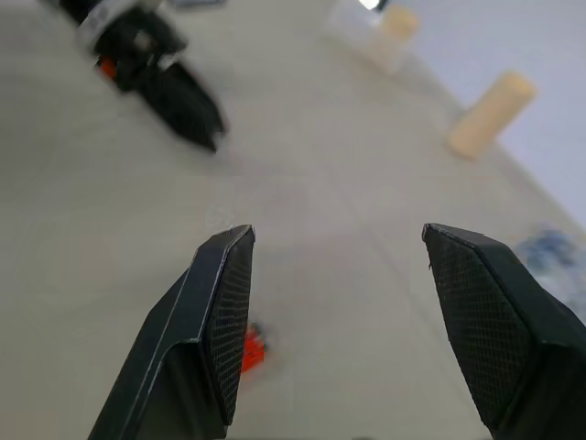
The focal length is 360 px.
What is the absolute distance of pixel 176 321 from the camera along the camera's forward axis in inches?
2.42

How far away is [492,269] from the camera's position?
0.07 metres

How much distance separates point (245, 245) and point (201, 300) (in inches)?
1.07

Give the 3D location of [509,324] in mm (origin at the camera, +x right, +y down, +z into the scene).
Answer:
(39, 18, 62)

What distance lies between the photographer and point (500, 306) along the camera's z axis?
6.5 cm

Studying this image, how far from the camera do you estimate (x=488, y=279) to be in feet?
0.23

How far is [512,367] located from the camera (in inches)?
2.41

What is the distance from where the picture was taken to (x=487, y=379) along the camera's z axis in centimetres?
6.9

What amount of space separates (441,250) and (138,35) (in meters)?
0.28

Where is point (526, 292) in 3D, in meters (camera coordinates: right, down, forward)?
(0.042, 0.013, 0.063)

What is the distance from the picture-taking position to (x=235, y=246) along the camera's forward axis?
0.08 metres

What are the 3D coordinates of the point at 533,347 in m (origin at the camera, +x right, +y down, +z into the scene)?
(0.039, 0.021, 0.057)

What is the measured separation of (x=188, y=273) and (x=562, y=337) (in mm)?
64

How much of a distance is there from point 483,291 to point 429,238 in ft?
0.10

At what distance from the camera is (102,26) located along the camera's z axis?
0.27 meters

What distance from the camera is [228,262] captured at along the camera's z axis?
7.5 cm
